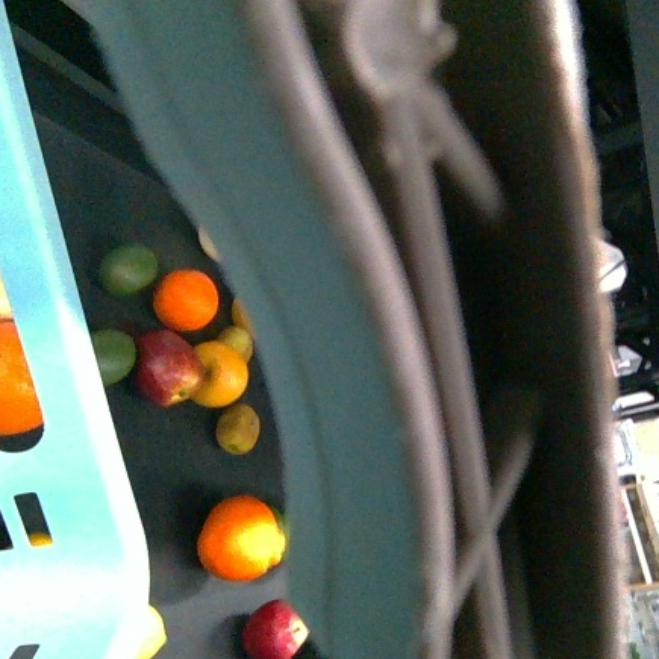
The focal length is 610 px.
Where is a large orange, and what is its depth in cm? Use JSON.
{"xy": [240, 538], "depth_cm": 67.1}
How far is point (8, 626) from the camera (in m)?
0.23
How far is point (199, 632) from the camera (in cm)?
67.1
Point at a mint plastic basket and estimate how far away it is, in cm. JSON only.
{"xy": [11, 632], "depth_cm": 22.7}
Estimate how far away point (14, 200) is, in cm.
18.3
